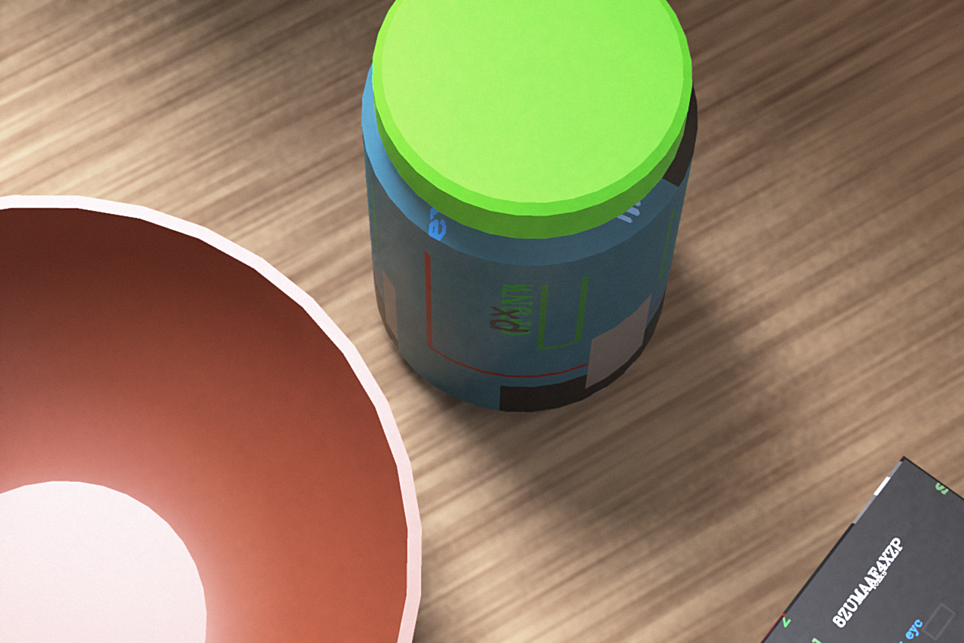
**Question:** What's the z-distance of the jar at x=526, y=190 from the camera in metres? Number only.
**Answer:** 0.480

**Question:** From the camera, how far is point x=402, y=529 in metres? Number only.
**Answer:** 0.514

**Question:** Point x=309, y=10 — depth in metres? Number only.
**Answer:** 0.625

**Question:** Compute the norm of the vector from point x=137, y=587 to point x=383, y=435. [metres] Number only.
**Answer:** 0.080

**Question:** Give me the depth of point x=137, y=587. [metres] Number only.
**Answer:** 0.558

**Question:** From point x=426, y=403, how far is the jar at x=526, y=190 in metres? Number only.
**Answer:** 0.114

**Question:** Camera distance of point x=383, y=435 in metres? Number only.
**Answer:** 0.520

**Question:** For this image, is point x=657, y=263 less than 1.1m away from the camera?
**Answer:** yes

